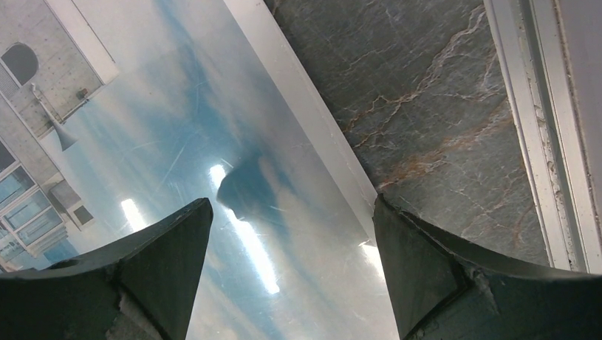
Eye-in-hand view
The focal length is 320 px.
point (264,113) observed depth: 0.15 m
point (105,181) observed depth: 0.17 m
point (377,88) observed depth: 0.14 m
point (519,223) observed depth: 0.15 m
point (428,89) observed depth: 0.14 m
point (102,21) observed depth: 0.15 m
